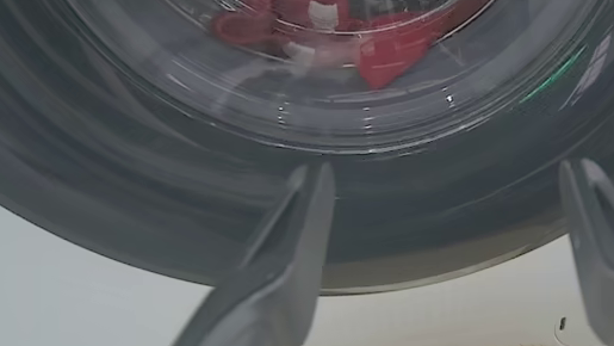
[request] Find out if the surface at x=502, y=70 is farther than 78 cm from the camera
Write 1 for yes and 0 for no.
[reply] 0
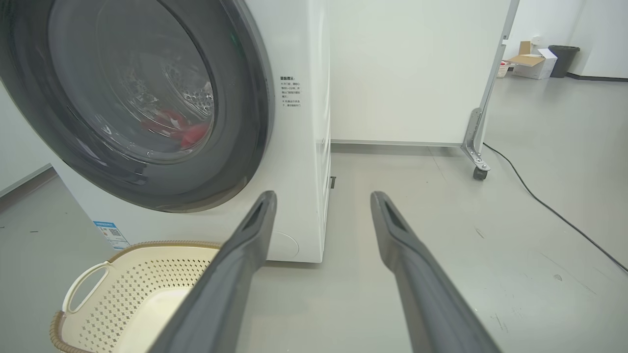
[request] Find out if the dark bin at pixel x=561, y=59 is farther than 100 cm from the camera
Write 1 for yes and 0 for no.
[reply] 1
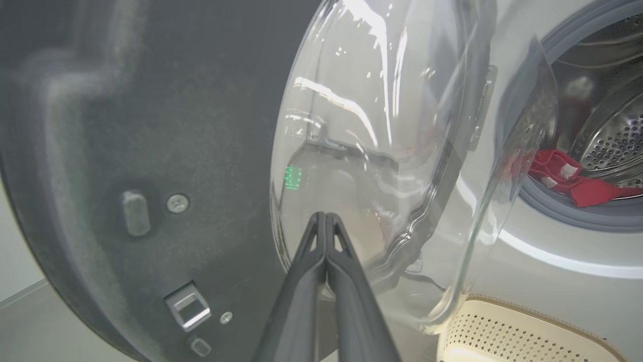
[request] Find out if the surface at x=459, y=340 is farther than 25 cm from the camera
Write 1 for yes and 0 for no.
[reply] 1
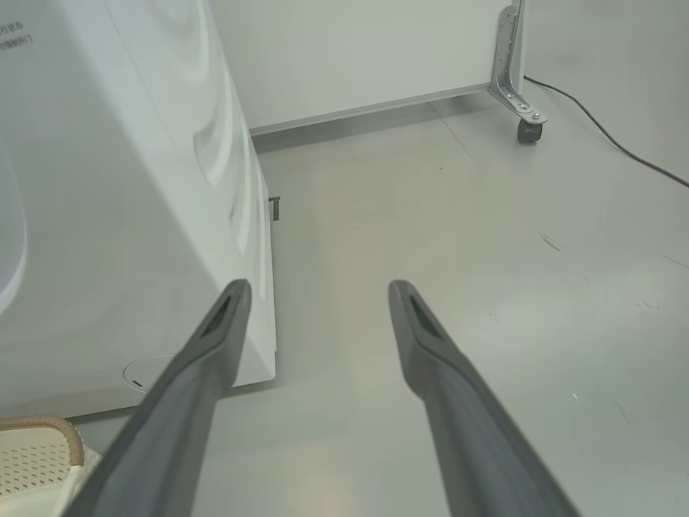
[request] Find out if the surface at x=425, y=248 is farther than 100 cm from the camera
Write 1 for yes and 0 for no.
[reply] 0
